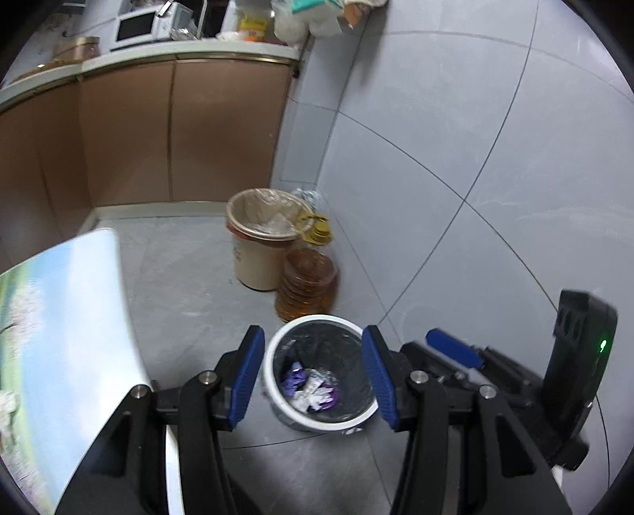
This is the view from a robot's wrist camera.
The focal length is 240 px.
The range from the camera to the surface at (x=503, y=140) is 23 cm.
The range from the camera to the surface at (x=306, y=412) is 52 cm.
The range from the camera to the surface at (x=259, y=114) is 78 cm.
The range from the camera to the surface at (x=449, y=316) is 35 cm.
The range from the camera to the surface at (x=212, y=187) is 96 cm.
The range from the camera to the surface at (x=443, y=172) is 35 cm.
